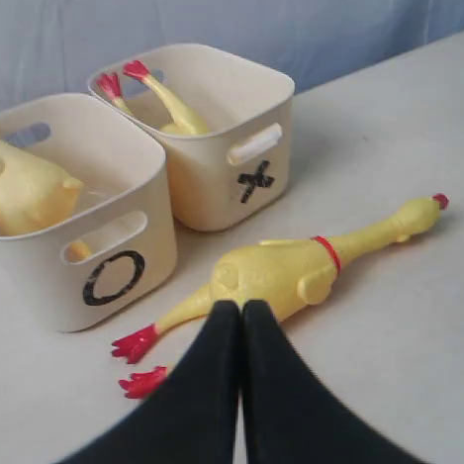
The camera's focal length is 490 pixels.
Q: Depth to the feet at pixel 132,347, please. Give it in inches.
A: Its depth is about 18.2 inches.
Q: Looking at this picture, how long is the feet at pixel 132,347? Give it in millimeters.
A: around 42 millimeters
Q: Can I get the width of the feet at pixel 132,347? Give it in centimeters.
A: Roughly 2.4 centimeters.
